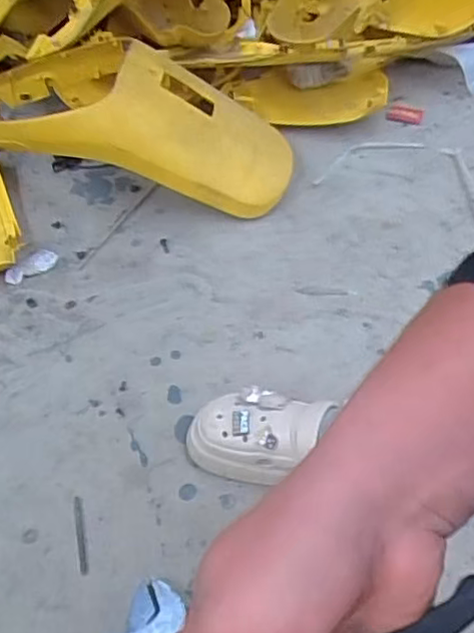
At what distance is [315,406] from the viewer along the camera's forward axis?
77.3 centimetres

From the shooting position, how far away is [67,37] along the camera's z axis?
123.6 cm

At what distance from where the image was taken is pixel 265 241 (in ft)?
3.49

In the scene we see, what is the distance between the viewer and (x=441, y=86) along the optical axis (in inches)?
53.49

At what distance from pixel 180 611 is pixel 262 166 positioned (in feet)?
2.39

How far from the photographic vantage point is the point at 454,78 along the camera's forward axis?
137.3 cm

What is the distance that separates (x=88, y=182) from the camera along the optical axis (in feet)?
3.79

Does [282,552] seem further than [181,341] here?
No

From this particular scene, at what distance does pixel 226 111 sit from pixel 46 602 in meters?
0.82

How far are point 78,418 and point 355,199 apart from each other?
61.4 cm

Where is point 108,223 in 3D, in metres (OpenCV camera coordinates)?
(-0.221, -0.159, 1.078)

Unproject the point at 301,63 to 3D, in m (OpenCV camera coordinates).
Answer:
(0.124, -0.491, 1.229)

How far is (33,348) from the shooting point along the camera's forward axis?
91.9cm

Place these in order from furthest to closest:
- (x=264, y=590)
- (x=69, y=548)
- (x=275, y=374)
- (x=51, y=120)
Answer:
(x=51, y=120) → (x=275, y=374) → (x=69, y=548) → (x=264, y=590)

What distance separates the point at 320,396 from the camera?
873 millimetres

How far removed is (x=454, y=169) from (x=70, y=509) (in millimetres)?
902

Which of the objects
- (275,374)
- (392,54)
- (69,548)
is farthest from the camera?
(392,54)

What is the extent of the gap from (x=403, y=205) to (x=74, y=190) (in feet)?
1.92

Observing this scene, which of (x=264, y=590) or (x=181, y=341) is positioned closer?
(x=264, y=590)

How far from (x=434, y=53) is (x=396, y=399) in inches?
51.27

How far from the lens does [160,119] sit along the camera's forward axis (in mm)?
1010

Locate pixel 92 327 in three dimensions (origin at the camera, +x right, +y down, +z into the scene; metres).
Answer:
(-0.218, 0.016, 0.946)
